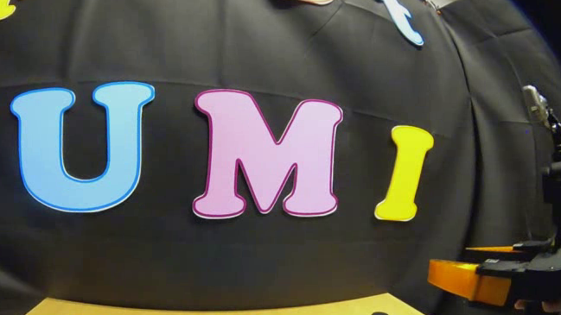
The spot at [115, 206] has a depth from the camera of 0.480 metres.
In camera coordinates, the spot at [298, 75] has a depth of 0.650 metres.
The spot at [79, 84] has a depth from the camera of 0.453 metres.
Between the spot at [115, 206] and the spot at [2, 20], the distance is 0.701 metres.
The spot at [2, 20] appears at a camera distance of 0.373 metres.
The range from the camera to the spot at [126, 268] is 0.500 metres.
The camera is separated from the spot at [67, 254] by 0.443 metres.
